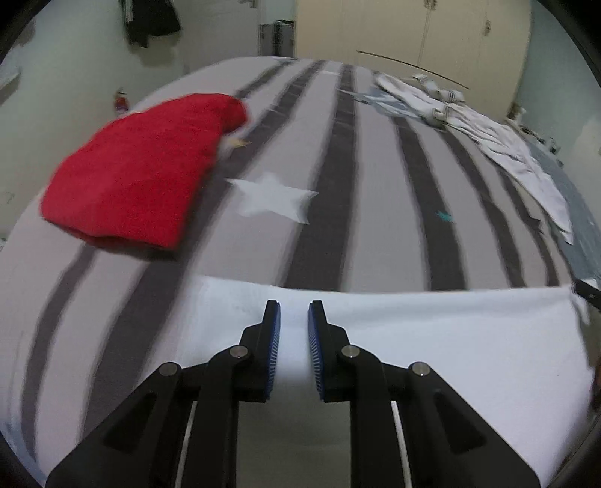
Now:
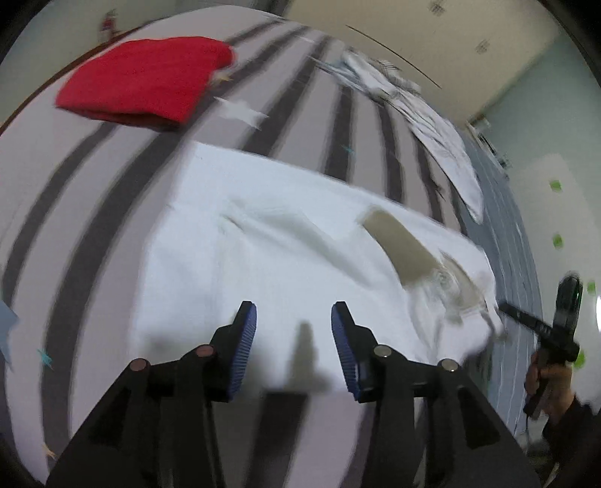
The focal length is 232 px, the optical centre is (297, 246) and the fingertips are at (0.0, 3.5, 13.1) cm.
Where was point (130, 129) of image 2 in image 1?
[110, 258]
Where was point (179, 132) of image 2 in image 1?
[179, 259]
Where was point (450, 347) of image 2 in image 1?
out of view
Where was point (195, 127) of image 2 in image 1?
[201, 246]
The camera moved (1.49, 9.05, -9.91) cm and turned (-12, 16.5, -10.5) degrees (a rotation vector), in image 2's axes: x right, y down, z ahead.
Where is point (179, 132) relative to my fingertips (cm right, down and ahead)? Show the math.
Match in image 1: (179, 259)
Lens distortion: too large to triangulate
Depth by eye ≈ 21.0 cm
Right of the camera ≈ -13.0 cm
Down from the camera ≈ -12.7 cm
Offset = (right, down, depth) - fingertips = (-13.0, -12.7, 21.0) - (0.0, 3.5, 13.1) = (-13.0, -16.2, 7.9) cm
Would closing now pinch that exact spot? no
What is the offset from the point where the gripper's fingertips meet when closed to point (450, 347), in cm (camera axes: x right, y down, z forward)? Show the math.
Match in image 1: out of view, so can't triangulate
Depth by eye ≈ 23.4 cm
Right of the camera ≈ 20.2 cm
Down from the camera ≈ 13.3 cm
Offset = (right, down, depth) - fingertips = (20.2, 13.3, 23.4) - (0.0, 3.5, 13.1) = (20.2, 9.8, 10.3) cm
Would closing now pinch that exact spot? no
